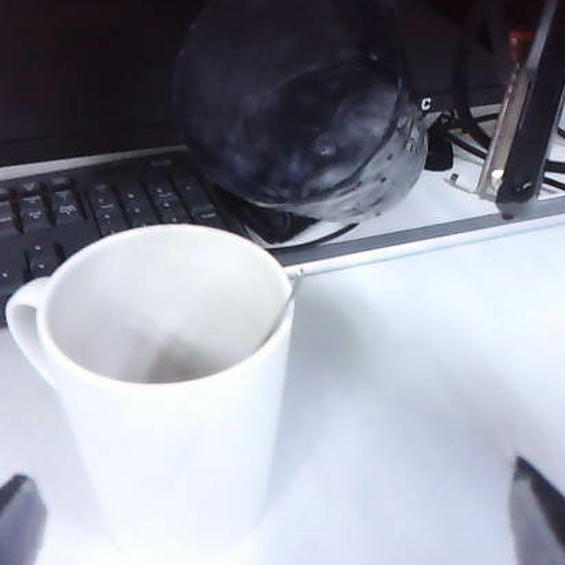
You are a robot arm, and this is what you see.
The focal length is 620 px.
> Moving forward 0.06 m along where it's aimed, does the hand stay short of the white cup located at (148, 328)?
Yes.
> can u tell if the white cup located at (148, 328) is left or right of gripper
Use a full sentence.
To grasp the white cup located at (148, 328), the jaws have to slide left.
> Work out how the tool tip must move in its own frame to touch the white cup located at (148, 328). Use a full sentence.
The hand-frame displacement from the fingertips to the white cup located at (148, 328) is 0.068 m to the left, 0.081 m down and 0.145 m forward.
